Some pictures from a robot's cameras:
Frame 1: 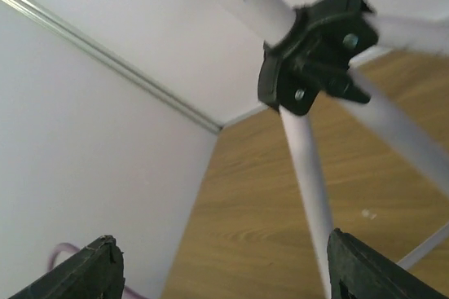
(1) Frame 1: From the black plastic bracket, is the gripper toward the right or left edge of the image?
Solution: left
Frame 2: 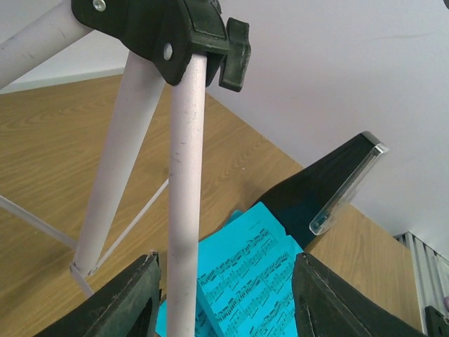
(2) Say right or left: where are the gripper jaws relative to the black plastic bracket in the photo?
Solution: right
